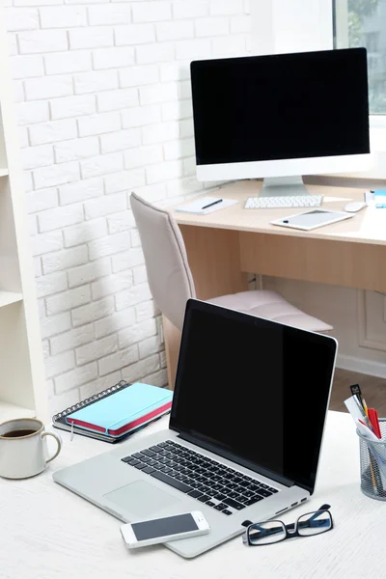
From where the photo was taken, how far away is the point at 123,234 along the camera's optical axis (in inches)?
124

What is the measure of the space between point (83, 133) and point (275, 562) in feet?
6.71

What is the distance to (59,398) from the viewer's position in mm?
3027

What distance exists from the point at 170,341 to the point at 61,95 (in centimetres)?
103

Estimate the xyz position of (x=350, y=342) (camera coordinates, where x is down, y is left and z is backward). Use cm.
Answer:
(22, -67, -363)

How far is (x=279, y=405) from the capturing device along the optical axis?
53.7 inches

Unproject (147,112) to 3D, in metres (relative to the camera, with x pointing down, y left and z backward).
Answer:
(-0.66, 0.17, -3.16)

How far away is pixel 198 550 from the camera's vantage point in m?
1.18

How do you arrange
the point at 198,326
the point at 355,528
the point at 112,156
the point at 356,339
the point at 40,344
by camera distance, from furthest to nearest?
the point at 356,339 > the point at 112,156 > the point at 40,344 > the point at 198,326 > the point at 355,528

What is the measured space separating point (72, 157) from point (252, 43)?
1105 millimetres

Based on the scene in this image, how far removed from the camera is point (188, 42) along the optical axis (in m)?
3.29

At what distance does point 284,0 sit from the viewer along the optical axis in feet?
11.5

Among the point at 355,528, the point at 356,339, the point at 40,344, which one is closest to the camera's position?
the point at 355,528

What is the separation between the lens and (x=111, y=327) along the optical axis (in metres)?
3.18

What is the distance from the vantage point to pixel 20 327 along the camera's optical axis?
226cm

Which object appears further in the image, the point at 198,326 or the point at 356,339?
the point at 356,339

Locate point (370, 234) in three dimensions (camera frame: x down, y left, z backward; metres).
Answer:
(-0.17, -0.56, -2.67)

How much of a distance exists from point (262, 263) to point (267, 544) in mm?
2455

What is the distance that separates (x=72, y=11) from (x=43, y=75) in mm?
252

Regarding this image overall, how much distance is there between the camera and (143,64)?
10.2 feet

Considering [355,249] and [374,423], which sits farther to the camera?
[355,249]

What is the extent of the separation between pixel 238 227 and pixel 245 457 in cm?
156

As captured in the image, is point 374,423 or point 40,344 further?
point 40,344
